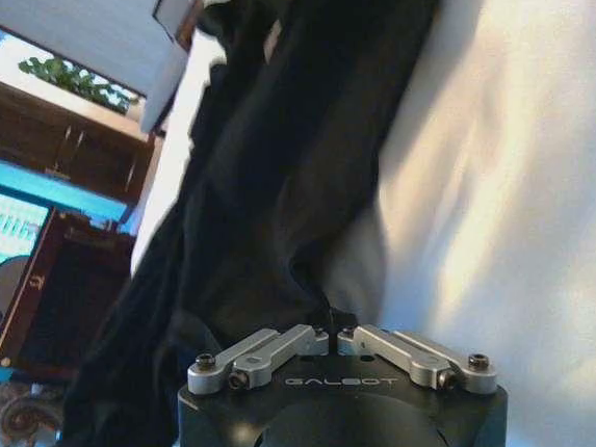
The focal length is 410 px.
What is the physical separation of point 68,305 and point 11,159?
7.302 ft

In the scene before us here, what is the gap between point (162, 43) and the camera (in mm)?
3922

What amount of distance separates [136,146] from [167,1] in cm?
199.7

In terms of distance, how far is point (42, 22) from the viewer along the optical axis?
3770mm

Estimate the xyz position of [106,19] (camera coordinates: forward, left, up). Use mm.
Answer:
(3734, 1743, 1865)

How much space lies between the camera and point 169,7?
348.0cm

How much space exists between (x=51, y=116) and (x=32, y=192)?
2.841 feet

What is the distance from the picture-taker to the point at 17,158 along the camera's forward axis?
4.154m

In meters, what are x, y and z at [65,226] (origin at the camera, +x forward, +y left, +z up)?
(2.953, 1.677, -0.020)

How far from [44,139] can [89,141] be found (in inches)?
17.78

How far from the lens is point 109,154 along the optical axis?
4.766 metres

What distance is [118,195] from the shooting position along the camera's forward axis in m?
4.619

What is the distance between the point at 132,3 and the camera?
3610 millimetres

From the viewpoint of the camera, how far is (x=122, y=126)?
5.015 metres

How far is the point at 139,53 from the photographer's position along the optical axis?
4.020 meters

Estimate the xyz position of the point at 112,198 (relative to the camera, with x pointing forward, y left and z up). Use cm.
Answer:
(457.3, 206.1, 28.2)

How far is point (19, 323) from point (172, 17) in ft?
8.824

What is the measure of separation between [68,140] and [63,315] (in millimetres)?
2549
